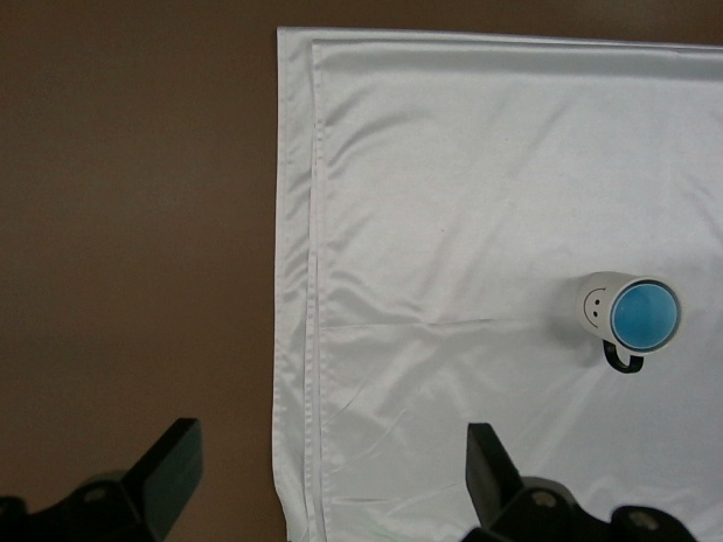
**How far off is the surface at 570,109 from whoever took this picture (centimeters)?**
57.5 centimeters

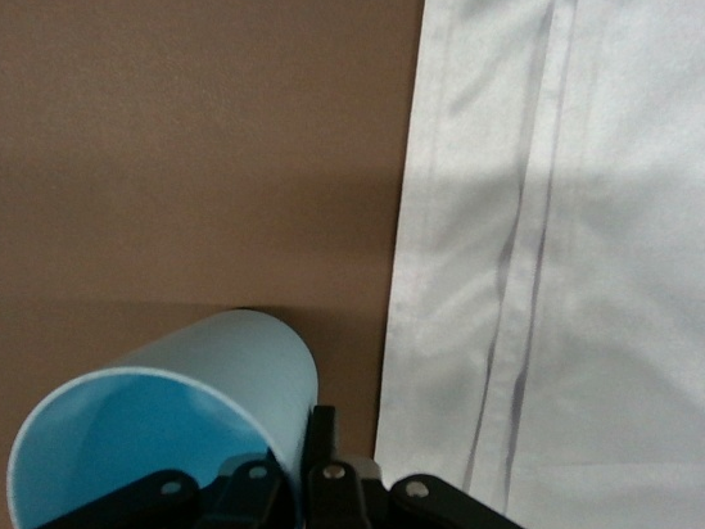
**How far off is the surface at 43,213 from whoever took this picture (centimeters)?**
18.6 centimeters

